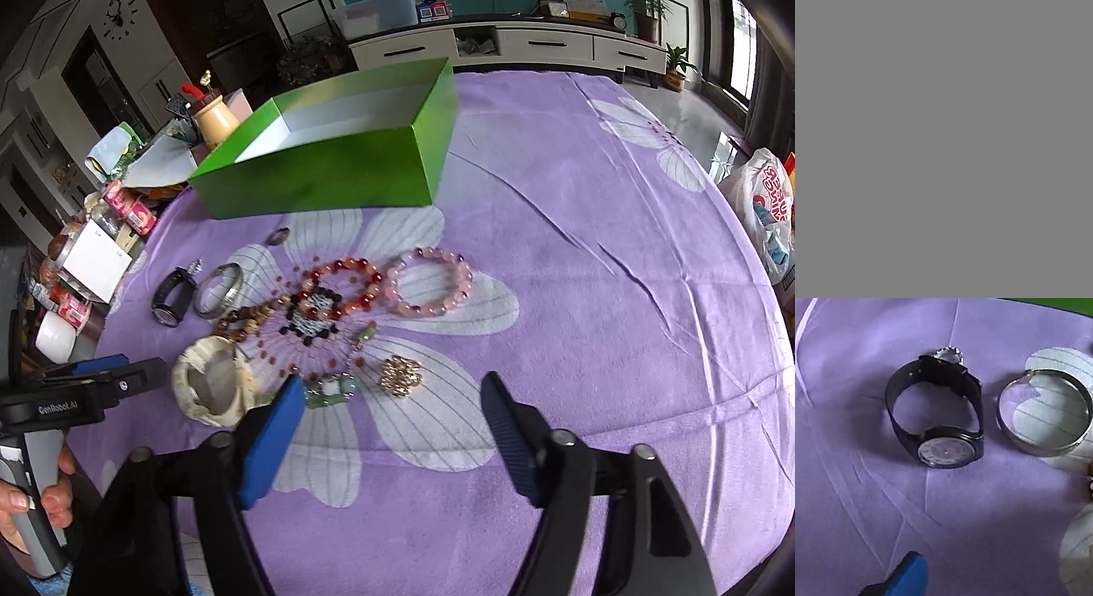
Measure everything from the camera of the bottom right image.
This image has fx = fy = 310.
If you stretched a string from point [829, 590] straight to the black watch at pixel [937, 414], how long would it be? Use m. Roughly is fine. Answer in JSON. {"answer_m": 0.12}
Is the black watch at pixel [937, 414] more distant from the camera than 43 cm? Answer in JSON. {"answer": false}
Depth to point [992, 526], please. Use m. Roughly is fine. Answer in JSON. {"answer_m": 0.16}
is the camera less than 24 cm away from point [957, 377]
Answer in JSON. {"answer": true}
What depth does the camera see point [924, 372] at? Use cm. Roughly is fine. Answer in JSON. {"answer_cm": 20}
